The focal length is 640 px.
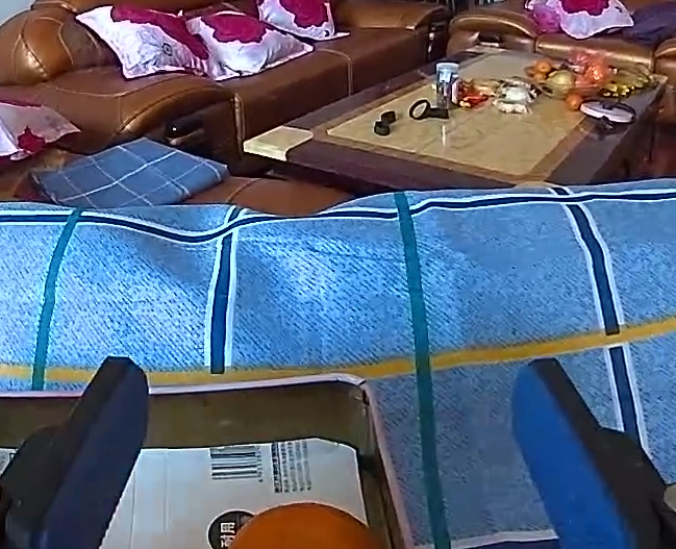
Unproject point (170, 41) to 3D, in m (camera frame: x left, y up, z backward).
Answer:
(0.585, 0.801, -2.062)

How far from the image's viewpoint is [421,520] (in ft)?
0.69

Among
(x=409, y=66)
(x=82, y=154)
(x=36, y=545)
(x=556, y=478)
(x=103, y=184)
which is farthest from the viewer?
(x=409, y=66)

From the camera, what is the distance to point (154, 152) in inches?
57.15

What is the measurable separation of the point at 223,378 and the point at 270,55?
231.5 cm

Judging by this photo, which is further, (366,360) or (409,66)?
(409,66)

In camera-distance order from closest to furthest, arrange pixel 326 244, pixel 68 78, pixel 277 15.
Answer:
pixel 326 244
pixel 68 78
pixel 277 15

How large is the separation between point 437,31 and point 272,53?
1245 millimetres

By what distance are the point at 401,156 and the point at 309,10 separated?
1.78 m

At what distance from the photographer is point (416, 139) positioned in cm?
147.5

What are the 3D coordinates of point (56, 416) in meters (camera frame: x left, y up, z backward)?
(0.100, -0.053, -0.212)

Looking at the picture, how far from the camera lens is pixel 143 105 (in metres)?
1.81

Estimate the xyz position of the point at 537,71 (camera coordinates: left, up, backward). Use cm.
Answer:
(-60.2, 59.4, -177.6)

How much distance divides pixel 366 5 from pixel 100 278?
3.31 m

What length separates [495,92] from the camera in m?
1.74

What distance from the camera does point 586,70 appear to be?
5.597 ft

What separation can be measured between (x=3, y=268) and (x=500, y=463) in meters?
0.23

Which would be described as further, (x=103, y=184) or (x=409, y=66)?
(x=409, y=66)

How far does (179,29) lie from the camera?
217.2cm

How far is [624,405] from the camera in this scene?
0.748 feet

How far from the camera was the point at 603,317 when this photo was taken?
9.58 inches

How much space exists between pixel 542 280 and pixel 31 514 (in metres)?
0.22

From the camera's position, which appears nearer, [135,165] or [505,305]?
[505,305]
